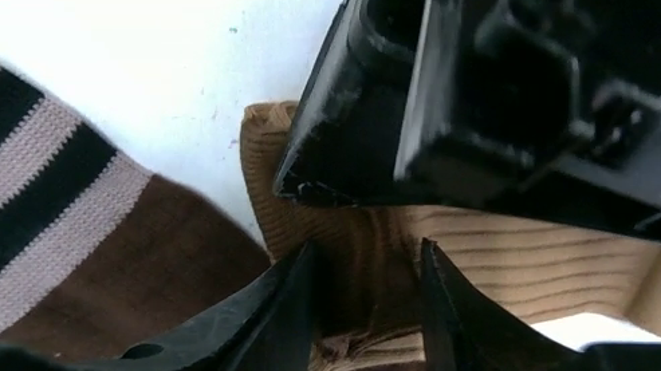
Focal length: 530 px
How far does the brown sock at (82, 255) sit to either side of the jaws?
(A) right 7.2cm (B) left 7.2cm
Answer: B
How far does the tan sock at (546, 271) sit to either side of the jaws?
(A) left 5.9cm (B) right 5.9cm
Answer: B
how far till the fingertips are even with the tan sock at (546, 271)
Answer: 1.1cm
